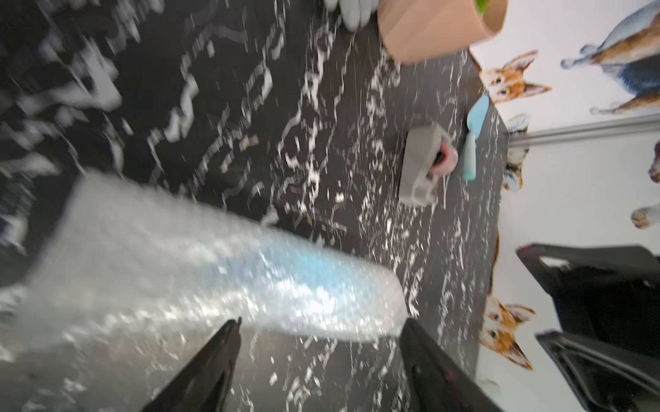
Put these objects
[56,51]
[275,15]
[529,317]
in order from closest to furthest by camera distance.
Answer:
1. [56,51]
2. [275,15]
3. [529,317]

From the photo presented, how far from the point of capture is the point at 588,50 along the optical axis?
469mm

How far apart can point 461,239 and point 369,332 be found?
0.382m

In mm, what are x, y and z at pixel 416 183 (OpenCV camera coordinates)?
(145, -26, 351)

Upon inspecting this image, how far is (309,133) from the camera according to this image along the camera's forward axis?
26.1 centimetres

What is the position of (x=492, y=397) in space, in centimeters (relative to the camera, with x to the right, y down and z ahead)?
(46.1, 49.6, 62.2)

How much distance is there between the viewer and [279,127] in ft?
0.781

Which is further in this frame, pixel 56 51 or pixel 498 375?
pixel 498 375

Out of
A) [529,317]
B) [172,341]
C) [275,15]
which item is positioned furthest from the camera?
[529,317]

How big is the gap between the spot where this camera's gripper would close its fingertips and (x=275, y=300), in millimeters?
97

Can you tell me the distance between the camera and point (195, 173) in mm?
194

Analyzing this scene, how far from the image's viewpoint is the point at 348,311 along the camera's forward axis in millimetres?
226

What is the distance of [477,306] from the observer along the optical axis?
602 mm

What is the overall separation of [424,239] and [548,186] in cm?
54.1

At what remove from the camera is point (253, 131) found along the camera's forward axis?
0.729 ft

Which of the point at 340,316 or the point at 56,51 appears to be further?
the point at 340,316

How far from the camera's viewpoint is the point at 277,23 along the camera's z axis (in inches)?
9.14

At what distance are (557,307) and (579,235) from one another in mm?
627

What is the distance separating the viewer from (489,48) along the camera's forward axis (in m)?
0.524

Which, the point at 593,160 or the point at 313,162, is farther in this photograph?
the point at 593,160

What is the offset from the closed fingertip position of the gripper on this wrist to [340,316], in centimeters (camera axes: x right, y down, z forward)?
(1.8, 5.3, 12.5)

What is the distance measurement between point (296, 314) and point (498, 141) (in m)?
0.731

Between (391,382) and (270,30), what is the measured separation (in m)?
0.496

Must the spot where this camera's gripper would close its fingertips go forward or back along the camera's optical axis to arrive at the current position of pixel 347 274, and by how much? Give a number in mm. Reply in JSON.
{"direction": "forward", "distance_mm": 137}

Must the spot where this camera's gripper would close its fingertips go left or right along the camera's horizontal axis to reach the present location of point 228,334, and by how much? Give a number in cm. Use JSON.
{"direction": "left", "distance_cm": 3.4}

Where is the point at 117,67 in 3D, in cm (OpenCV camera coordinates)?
(-14.4, -8.8, 16.2)

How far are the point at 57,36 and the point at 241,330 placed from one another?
9.64 inches
